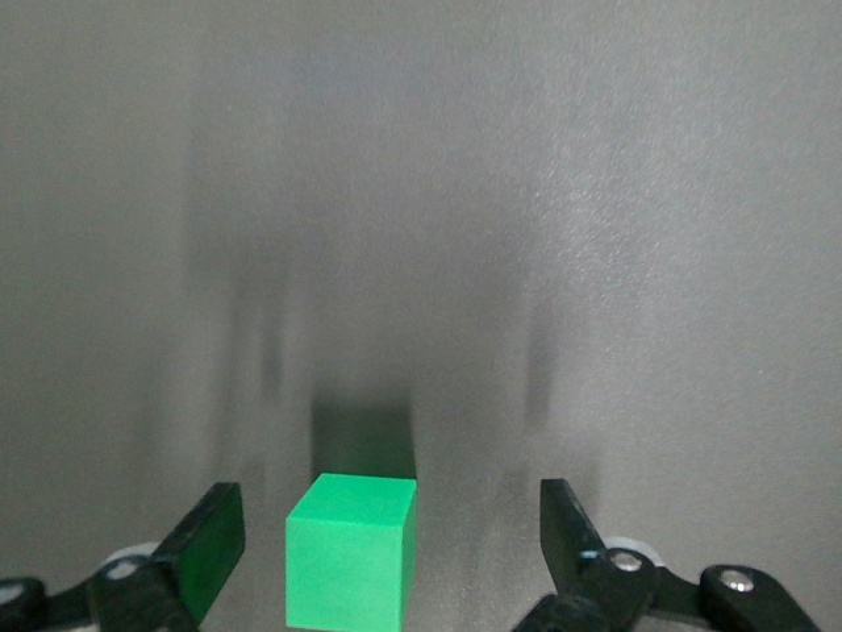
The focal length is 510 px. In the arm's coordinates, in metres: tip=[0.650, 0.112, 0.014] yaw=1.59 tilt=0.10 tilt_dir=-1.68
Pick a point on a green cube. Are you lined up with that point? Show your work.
Green cube: at (350, 549)
Where the gripper would land: (393, 514)
Offset right in the image ≈ -0.009 m
Offset up in the image ≈ -0.003 m
Image right, in the arm's axes = (cos(yaw), sin(yaw)) = (cos(1.59), sin(1.59)) = (-0.019, 1.000)
Image up, in the arm's axes = (-sin(yaw), cos(yaw)) = (-1.000, -0.019)
Move = offset right × image right + offset up × image up = -0.009 × (-0.019, 1.000) + (-0.003) × (-1.000, -0.019) = (0.003, -0.009) m
Target = tip + move = (0.650, 0.112) + (0.003, -0.009) = (0.653, 0.103) m
Distance to move = √(0.003² + (-0.009)²) = 0.009 m
Lined up (within 0.02 m)? 0.009 < 0.02, so yes
